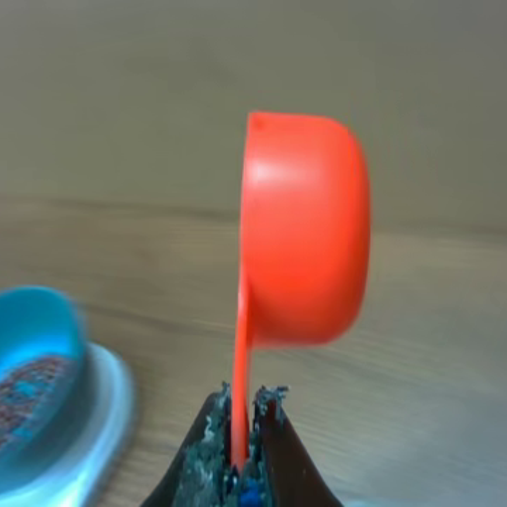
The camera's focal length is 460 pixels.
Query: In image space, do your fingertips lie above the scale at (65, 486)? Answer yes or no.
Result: Yes
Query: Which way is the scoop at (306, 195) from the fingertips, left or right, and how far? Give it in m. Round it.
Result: Right 0.01 meters
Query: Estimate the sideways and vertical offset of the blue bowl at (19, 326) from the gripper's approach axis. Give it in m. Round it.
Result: Left 0.21 meters, down 0.16 meters
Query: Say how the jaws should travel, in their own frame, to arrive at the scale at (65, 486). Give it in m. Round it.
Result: Left 0.14 meters, down 0.23 meters, forward 0.16 meters
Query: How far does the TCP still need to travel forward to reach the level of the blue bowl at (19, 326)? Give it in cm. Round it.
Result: 27 centimeters
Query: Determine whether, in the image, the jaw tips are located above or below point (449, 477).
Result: Above
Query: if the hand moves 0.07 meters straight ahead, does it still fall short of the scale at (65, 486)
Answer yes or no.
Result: Yes
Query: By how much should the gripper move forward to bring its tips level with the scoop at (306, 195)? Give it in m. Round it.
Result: 0.02 meters
